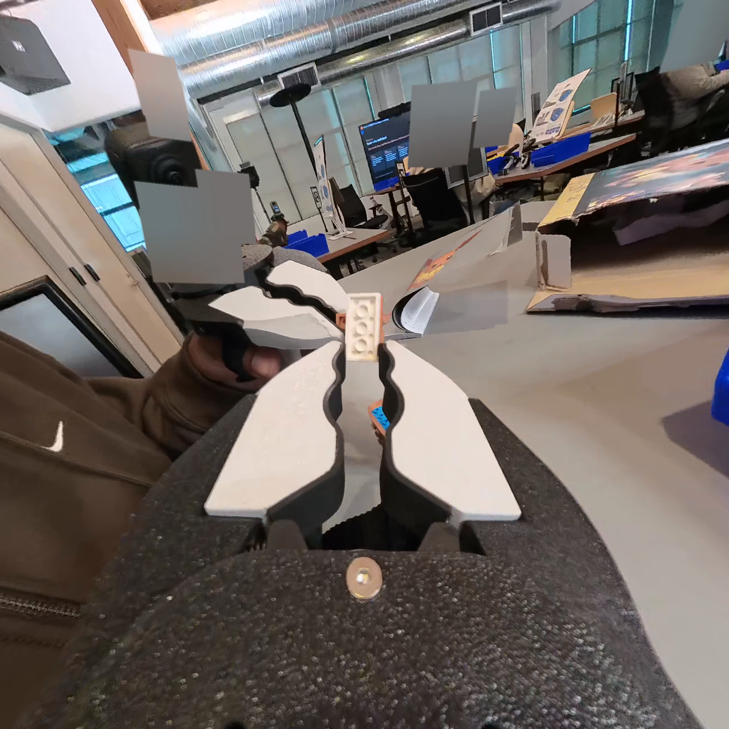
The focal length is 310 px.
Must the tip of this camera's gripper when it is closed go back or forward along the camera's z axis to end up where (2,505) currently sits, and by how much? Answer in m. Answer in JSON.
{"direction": "forward", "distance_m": 0.021}

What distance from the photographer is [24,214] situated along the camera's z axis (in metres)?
2.237

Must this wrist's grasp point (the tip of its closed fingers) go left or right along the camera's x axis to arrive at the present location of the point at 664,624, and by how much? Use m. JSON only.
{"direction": "right", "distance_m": 0.120}

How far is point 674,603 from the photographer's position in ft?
0.413

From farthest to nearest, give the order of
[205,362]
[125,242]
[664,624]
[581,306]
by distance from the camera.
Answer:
[125,242]
[581,306]
[205,362]
[664,624]

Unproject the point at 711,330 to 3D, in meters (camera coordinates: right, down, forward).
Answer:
(0.274, -0.027, 0.242)

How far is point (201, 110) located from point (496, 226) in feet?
21.417

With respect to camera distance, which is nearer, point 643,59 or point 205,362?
point 205,362

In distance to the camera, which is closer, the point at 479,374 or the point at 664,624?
the point at 664,624

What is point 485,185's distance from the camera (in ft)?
6.591

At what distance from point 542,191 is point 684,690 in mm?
3521

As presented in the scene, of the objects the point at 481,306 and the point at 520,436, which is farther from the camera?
the point at 481,306

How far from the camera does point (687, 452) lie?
6.81 inches

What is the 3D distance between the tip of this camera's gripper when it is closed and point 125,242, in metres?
5.889

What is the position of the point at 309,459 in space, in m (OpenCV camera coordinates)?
(-0.013, 0.023, 0.074)

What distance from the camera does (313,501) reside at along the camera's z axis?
0.226 feet

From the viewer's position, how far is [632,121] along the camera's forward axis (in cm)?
296.6

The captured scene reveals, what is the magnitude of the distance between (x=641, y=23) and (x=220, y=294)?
26.117ft

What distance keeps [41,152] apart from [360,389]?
4.520 meters

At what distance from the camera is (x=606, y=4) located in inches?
183.79

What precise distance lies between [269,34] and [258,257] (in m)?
5.196

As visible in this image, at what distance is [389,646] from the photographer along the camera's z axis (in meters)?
0.043

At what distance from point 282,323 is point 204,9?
16.724 feet

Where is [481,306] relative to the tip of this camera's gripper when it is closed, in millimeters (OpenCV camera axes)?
(155, -67, 260)

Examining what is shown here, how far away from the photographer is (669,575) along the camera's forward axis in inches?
5.24

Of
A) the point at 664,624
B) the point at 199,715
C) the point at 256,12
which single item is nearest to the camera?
the point at 199,715

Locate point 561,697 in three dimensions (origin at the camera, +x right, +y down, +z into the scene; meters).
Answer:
(0.025, 0.043, 0.039)
